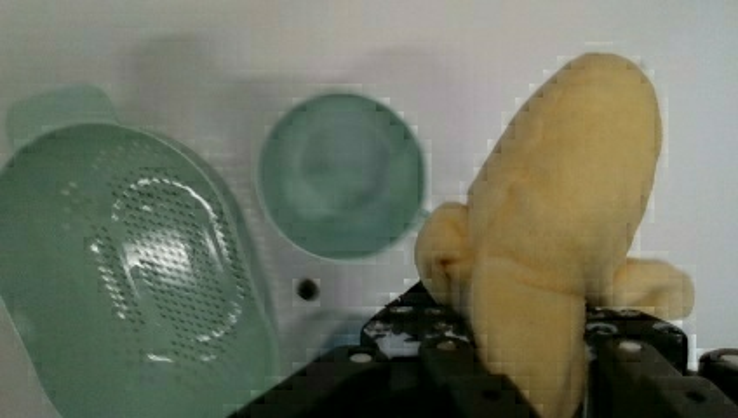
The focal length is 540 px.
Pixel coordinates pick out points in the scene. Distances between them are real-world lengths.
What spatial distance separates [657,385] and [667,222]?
38.1 centimetres

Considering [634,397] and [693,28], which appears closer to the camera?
[634,397]

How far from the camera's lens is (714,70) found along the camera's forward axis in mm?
435

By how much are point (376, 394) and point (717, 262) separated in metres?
0.417

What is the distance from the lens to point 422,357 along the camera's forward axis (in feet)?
0.356

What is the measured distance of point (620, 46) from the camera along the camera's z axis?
1.431 ft

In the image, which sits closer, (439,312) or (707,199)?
(439,312)

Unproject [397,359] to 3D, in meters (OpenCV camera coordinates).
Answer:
(0.005, 0.034, 0.116)

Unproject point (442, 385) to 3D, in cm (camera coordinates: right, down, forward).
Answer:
(1.1, 3.0, 8.9)

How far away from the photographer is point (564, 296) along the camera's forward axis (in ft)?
0.430

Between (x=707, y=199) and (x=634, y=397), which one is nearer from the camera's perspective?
(x=634, y=397)

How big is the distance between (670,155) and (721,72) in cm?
8.1

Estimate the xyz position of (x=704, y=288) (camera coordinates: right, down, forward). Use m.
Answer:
(0.256, 0.067, 0.420)

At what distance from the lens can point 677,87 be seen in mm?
434

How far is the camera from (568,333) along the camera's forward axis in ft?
0.402

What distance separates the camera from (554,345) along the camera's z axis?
0.391 ft

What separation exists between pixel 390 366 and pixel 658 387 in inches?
1.98

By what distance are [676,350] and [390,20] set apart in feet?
1.214

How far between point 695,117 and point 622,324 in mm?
375

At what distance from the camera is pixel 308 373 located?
101mm

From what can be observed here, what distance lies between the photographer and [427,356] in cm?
10.8
